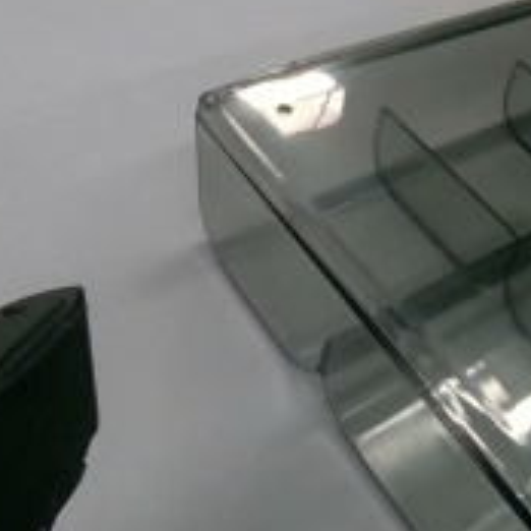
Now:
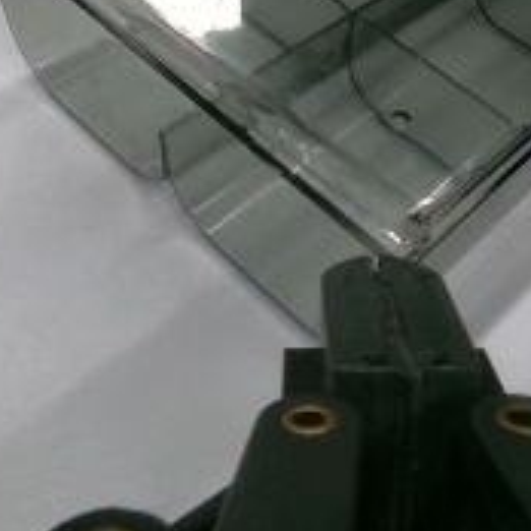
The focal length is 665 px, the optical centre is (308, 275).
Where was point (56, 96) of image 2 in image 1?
[226, 266]
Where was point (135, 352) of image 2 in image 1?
out of view
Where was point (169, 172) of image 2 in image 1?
[324, 371]
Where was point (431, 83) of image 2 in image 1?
out of view
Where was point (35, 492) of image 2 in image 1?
out of view
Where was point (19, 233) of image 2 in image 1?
[175, 401]
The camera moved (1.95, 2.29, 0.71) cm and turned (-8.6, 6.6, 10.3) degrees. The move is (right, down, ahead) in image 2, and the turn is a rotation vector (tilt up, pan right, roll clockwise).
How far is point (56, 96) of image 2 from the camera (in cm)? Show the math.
Same point in image 1: (226, 266)
Lens distortion: small
Without the rotation = (226, 266) rotated by (8.6, -6.6, -10.3) degrees = (136, 187)
Parallax in y = 187 - 96 = 91 px
Pixels from centre = 187 - 275 = -88 px
Depth = (focal length * move down - pixels from centre * move ahead) / parallax = (665 * 2.29 - (-88) * 0.71) / 91 = (1522.85 - (-62.48)) / 91 = 1585.33 / 91 = 17.4 cm
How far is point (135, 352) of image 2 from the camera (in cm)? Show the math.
Same point in image 1: out of view, so can't triangulate
Depth by eye ~ 14.0 cm
